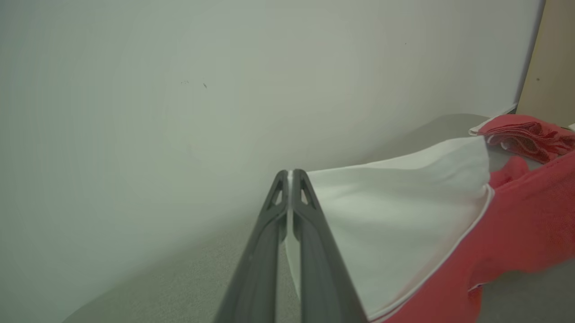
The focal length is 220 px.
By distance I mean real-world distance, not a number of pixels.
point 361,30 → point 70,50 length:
0.60 m
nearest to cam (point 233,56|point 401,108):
point 233,56
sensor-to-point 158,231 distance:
0.50 m
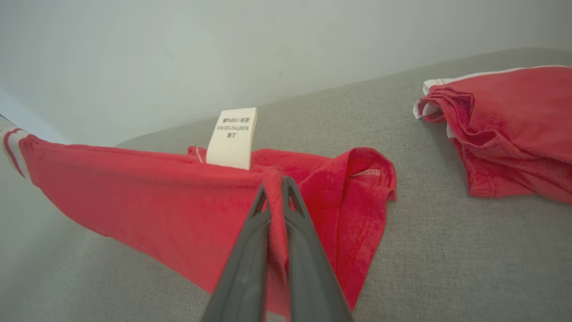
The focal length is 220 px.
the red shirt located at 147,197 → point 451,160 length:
0.27 m
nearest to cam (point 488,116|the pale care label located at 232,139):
the pale care label located at 232,139
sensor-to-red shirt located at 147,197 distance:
0.16 m
